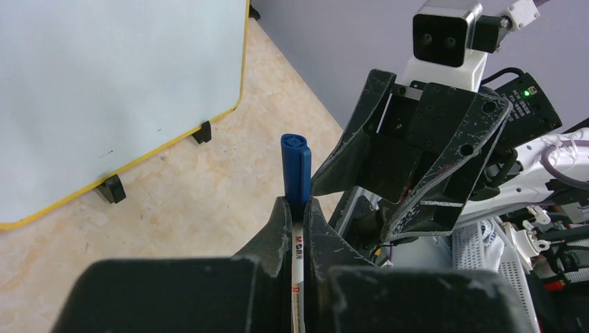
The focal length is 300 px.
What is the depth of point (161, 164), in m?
0.390
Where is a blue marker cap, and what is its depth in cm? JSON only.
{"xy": [293, 142], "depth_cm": 13.1}
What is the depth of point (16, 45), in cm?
20.2
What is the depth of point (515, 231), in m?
1.315
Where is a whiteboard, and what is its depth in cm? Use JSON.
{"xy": [121, 69], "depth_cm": 27.8}
